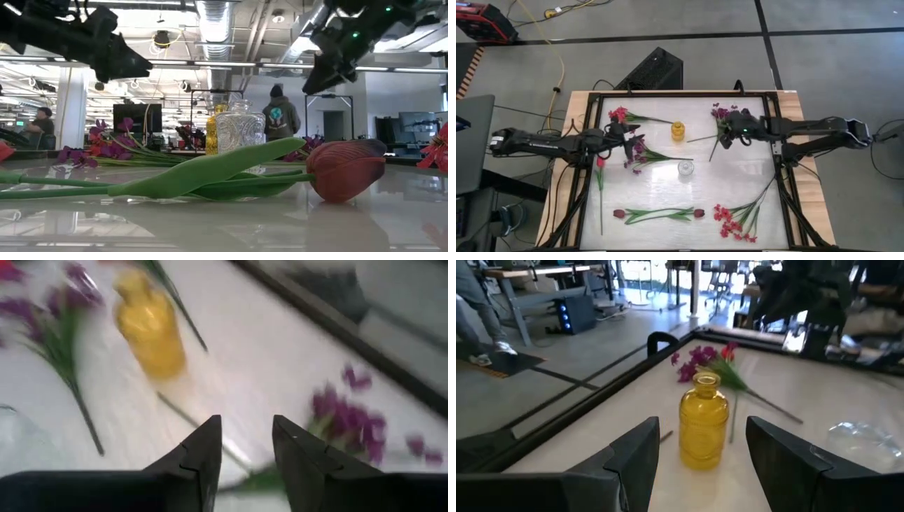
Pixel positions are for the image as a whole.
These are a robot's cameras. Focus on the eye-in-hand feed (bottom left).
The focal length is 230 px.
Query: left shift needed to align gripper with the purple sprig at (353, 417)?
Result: No
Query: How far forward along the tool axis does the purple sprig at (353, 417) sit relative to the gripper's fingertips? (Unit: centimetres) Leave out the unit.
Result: 14.2
